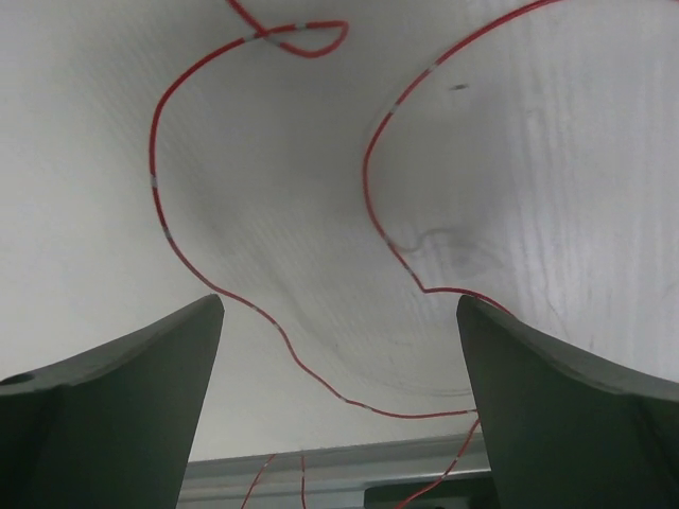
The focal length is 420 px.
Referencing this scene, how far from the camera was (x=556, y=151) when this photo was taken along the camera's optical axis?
12.8 cm

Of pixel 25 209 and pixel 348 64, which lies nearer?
pixel 348 64

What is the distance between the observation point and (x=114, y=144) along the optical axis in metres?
0.143

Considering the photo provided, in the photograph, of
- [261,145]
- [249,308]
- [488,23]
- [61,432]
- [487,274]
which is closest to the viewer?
[61,432]

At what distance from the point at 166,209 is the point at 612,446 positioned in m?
0.151

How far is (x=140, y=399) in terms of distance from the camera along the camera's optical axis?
0.091 metres

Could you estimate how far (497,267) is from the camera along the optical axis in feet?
0.514

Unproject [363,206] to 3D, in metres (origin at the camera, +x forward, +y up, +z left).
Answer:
(0.147, 0.019, -0.008)

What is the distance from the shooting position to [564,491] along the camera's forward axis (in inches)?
3.16

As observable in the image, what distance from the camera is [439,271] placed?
161 mm

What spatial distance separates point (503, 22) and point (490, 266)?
3.24 inches

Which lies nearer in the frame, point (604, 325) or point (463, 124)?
point (463, 124)

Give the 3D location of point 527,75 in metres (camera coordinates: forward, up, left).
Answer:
(0.116, 0.052, -0.053)

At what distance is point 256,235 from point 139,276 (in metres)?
0.061

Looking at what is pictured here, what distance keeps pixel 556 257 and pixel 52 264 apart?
20.9 cm

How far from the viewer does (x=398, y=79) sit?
120mm

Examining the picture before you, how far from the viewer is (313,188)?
0.474 ft
